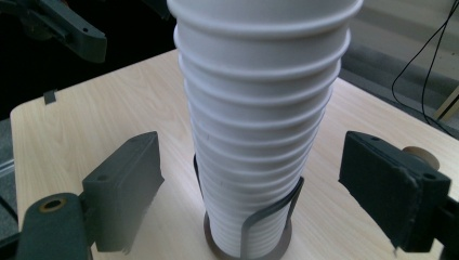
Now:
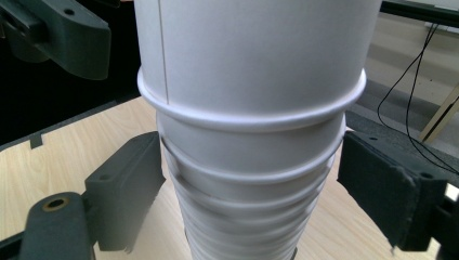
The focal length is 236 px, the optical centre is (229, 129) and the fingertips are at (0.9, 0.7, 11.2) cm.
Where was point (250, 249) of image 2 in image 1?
[261, 135]
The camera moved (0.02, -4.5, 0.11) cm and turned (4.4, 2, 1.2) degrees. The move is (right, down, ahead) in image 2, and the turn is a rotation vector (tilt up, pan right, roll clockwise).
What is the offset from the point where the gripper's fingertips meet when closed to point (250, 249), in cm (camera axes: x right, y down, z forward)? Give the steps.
Same point in image 1: (261, 135)
Lens distortion: small
Without the rotation = (261, 135) rotated by (-4.4, -2, -1.2) degrees = (253, 153)
Disparity in y = 153 - 249 = -96 px
Pixels from centre = 153 - 129 = 24 px
Depth = (focal length × move down - pixels from centre × move ahead) / disparity = (236 × (-4.5) - 24 × 0.11) / (-96) = (-1062 - 2.64) / (-96) = -1064.64 / (-96) = 11.1 cm
Right of the camera = (x - centre x) × depth / focal length = (250 - 229) × 11.1 / 236 = 1.0 cm
Down from the camera = (y - centre y) × depth / focal length = (249 - 129) × 11.1 / 236 = 5.6 cm
Offset = (right, down, depth) - fingertips = (1.0, 5.6, 11.1) - (0.9, 0.7, 11.2) = (0.1, 4.9, -0.1) cm
Between the fingers? no
